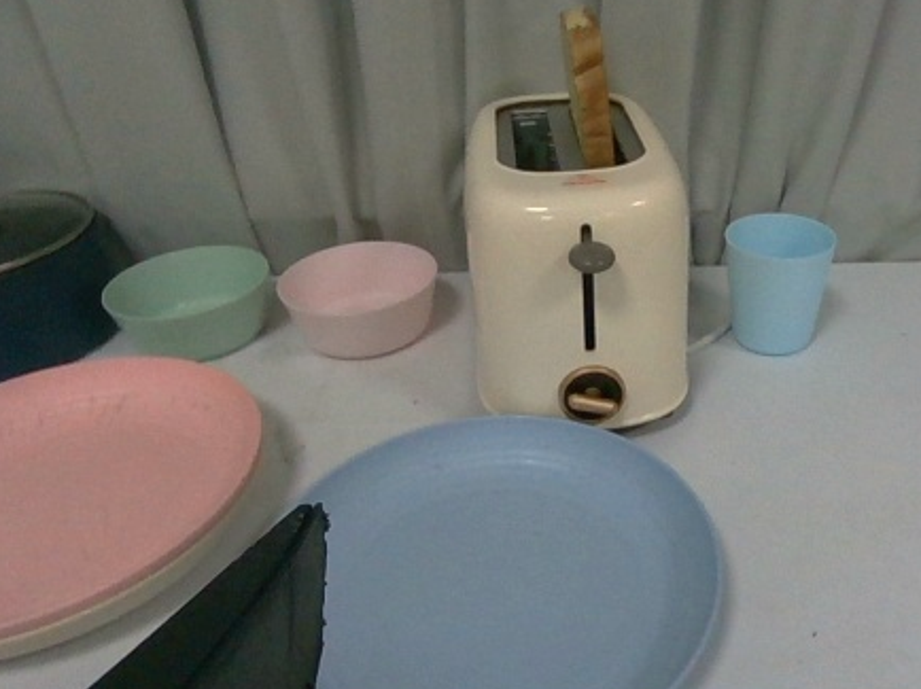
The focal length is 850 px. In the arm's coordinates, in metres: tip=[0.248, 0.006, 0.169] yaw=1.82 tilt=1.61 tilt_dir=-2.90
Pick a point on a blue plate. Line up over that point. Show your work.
Blue plate: pixel (504, 584)
Going straight down, the gripper lands: below the picture
Offset right in the picture ≈ -0.048 m
Offset up in the picture ≈ 0.236 m
Picture right, in the arm's axes = (cos(yaw), sin(yaw)) = (cos(1.82), sin(1.82)) = (-0.247, 0.969)
Picture up, in the arm's axes = (-sin(yaw), cos(yaw)) = (-0.969, -0.247)
Move = offset right · picture right + offset up · picture up = -0.048 · (-0.247, 0.969) + 0.236 · (-0.969, -0.247) = (-0.217, -0.105) m
Goal = tip + move = (0.248, 0.006) + (-0.217, -0.105) = (0.031, -0.099) m
Distance to move = √((-0.217)² + (-0.105)²) = 0.241 m
Already lined up (within 0.02 m)? 0.241 ≥ 0.02, so no
